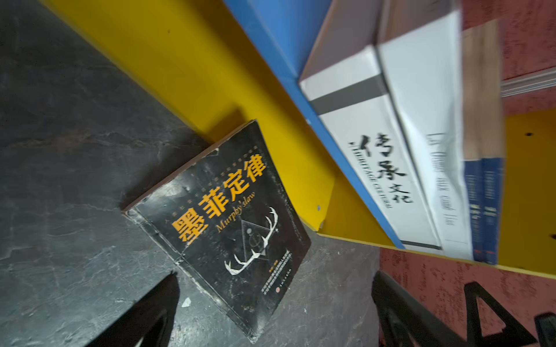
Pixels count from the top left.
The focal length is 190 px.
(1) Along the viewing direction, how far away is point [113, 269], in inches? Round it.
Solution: Roughly 6 in.
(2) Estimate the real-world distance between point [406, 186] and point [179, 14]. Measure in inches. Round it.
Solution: That's roughly 10 in.
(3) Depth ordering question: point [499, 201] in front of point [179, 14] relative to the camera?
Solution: yes
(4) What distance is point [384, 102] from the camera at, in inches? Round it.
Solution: 4 in from the camera.
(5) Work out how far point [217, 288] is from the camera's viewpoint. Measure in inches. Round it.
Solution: Its depth is about 8 in.
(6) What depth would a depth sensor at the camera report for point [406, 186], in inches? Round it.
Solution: Its depth is about 6 in.
